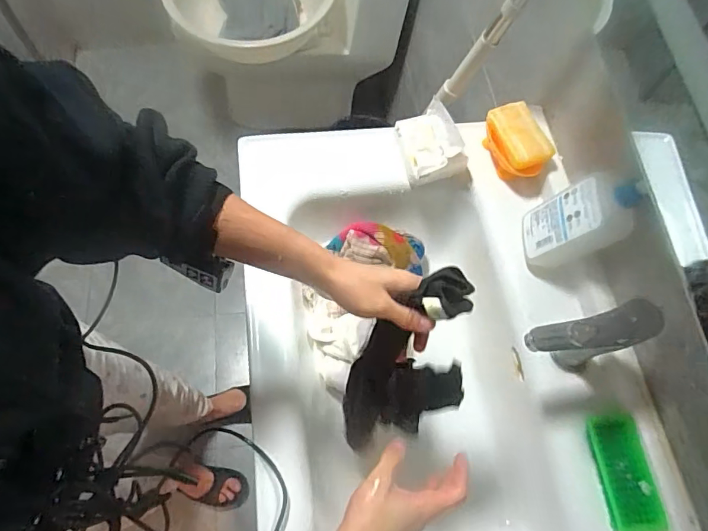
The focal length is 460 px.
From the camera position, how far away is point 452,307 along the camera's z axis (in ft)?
1.456

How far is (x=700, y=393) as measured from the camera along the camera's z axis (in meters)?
0.555

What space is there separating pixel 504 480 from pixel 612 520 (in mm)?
149

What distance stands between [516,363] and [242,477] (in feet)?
2.842

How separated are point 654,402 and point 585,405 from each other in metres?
0.075

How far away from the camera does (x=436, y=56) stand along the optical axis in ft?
4.240

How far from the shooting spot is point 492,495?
0.689 meters

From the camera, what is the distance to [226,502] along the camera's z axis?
118.9 cm

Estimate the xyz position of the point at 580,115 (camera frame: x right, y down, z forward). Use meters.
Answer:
(0.351, -0.232, 0.737)

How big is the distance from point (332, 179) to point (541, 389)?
1.422 ft

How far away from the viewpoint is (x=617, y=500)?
572mm

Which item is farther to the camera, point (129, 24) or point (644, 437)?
point (129, 24)

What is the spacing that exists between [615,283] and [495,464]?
31.0 cm

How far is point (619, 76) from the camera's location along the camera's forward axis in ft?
2.179

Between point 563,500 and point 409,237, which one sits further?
point 409,237

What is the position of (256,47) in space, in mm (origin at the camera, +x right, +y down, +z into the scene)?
(-259, -577, 1214)

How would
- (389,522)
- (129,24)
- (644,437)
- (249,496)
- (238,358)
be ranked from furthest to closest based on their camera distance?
(129,24), (238,358), (249,496), (644,437), (389,522)

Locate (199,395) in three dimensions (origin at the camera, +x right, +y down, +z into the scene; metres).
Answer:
(-0.405, 0.339, 1.189)

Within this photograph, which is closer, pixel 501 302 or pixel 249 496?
pixel 501 302

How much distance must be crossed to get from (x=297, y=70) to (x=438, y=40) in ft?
1.555

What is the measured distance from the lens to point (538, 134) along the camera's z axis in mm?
708

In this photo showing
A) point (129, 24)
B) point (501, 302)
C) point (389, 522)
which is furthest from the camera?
point (129, 24)

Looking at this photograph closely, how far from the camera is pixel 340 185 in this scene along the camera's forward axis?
74.1 cm
